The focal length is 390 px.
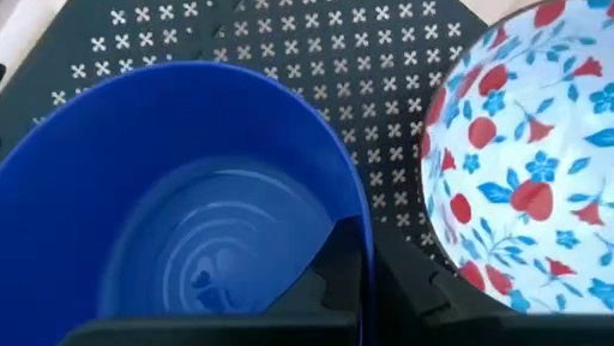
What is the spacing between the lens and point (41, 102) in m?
0.192

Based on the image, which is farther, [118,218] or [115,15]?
[115,15]

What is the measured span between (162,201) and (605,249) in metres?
0.176

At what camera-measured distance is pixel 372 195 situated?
0.195 metres

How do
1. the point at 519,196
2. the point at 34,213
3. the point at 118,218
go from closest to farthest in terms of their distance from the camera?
the point at 34,213 < the point at 118,218 < the point at 519,196

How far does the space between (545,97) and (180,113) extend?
0.157 m

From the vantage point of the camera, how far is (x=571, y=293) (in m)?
0.143

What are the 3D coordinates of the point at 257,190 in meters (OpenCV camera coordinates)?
(-0.018, 0.006, 0.144)

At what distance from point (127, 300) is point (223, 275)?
37 mm

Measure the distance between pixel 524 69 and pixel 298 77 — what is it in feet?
0.336

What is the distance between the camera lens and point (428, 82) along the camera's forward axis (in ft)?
0.623

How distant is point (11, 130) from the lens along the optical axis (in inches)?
7.58

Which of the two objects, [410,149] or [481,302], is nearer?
[481,302]

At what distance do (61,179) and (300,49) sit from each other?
114mm

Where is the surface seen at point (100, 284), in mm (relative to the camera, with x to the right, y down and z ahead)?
(-74, 40, 143)

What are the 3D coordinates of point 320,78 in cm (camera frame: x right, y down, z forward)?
(0.7, -4.6, 18.9)

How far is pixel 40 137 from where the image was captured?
0.392 feet

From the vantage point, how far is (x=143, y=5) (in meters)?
0.187

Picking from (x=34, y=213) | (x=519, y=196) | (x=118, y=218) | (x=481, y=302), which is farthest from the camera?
(x=519, y=196)

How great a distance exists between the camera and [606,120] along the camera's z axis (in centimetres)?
16.0

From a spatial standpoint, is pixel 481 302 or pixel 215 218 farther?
pixel 215 218

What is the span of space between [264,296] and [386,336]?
0.222ft

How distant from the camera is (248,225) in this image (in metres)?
0.142
